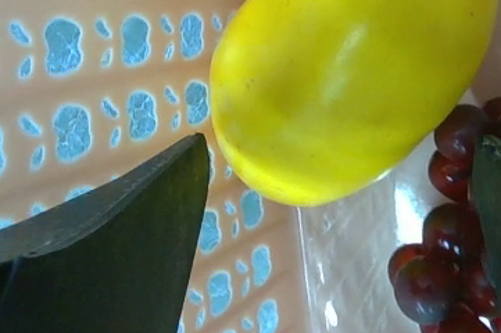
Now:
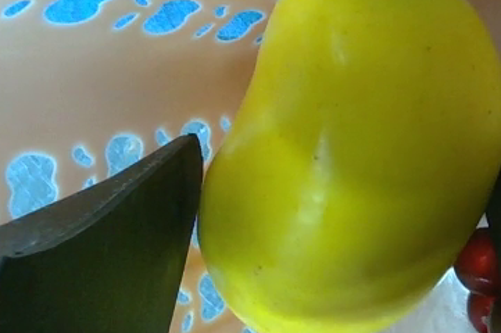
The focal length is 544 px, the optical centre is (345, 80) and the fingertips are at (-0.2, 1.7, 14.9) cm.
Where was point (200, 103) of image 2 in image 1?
out of view
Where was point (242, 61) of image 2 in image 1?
out of view
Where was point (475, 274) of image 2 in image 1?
[449, 141]
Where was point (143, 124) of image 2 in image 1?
[152, 9]
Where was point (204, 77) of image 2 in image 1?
out of view
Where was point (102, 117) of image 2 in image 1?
out of view
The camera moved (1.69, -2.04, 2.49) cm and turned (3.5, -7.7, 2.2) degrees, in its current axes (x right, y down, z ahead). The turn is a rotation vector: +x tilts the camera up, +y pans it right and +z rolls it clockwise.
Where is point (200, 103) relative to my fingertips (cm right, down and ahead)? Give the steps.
Match in image 1: out of view, so can't triangulate
Depth ~ 15.4 cm
Right of the camera = (x - centre x) * depth / focal length = (200 - 345) * 15.4 / 544 = -4.1 cm
Down from the camera = (y - centre y) * depth / focal length = (103 - 80) * 15.4 / 544 = 0.7 cm
Offset = (right, down, depth) - fingertips = (-4.1, 0.7, 15.4) - (-0.2, 1.7, 14.9) = (-3.9, -1.0, 0.5) cm
Between the fingers? maybe
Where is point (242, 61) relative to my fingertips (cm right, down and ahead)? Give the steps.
Match in image 1: out of view, so can't triangulate
Depth ~ 15.9 cm
Right of the camera = (x - centre x) * depth / focal length = (242 - 345) * 15.9 / 544 = -3.0 cm
Down from the camera = (y - centre y) * depth / focal length = (61 - 80) * 15.9 / 544 = -0.6 cm
Offset = (right, down, depth) - fingertips = (-3.0, -0.6, 15.9) - (-0.2, 1.7, 14.9) = (-2.8, -2.3, 1.0) cm
Between the fingers? no
